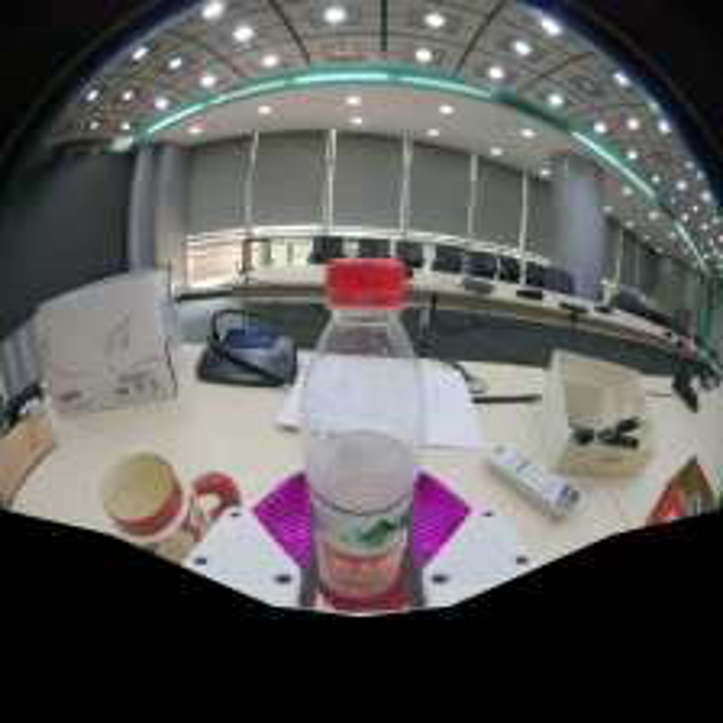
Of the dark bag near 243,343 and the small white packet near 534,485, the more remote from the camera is the dark bag.
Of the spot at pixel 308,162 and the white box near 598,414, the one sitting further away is the spot at pixel 308,162.
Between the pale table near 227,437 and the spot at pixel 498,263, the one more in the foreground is the pale table near 227,437.
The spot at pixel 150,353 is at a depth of 36.1cm.
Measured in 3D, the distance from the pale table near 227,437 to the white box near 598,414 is 56.8cm.
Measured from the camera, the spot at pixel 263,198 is 405.7cm away.
